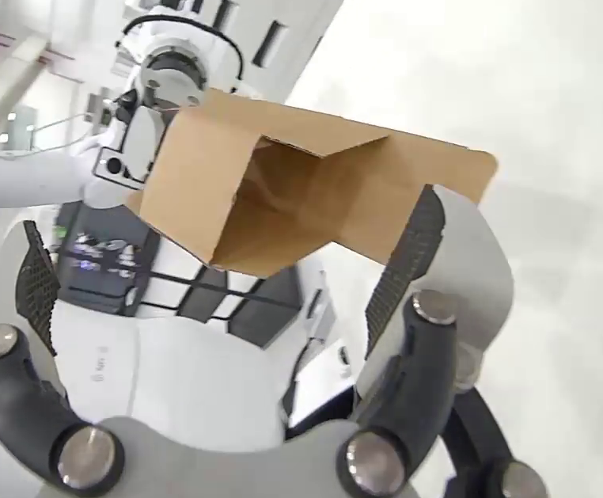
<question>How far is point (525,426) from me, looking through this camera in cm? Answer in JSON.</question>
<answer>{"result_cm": 27.2}</answer>
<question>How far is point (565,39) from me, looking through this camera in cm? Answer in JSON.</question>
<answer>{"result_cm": 29.5}</answer>
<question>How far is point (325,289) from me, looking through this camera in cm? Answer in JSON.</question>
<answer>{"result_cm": 50.5}</answer>
